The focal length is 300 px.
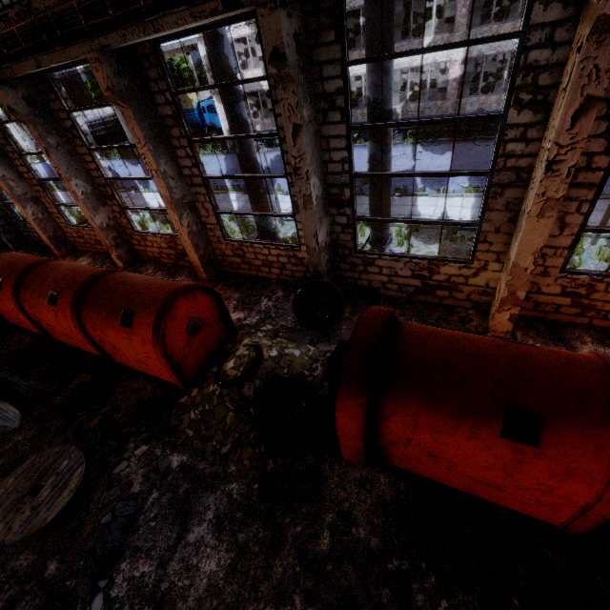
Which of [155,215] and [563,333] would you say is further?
[155,215]

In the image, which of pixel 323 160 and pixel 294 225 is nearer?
pixel 323 160

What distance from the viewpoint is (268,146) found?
2642 centimetres

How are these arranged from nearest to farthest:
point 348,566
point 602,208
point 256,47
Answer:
point 348,566, point 602,208, point 256,47

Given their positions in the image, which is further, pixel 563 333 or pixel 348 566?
pixel 563 333

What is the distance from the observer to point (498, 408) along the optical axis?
3.94 metres

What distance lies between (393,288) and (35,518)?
28.6 feet

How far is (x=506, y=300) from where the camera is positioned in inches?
256

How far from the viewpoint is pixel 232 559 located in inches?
190

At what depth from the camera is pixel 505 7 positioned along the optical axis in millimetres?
36438

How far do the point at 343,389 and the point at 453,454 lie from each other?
1.76m

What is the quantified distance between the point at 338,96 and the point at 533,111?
340 centimetres

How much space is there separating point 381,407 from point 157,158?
27.3ft

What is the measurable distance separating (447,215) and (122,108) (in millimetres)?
11697

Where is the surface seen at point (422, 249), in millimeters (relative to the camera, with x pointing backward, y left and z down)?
(-11156, -4306, -2040)

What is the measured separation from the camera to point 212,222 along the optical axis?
32.3 feet

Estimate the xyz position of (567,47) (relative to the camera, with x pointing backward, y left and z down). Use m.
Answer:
(-4.44, -3.82, -3.75)

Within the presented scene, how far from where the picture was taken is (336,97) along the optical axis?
20.0ft

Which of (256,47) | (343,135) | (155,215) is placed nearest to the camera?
(343,135)

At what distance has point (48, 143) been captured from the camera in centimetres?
963

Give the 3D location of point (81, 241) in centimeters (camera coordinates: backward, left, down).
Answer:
(-1432, 1049, -298)

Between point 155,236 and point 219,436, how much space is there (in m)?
8.45

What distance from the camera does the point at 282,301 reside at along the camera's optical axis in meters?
9.44
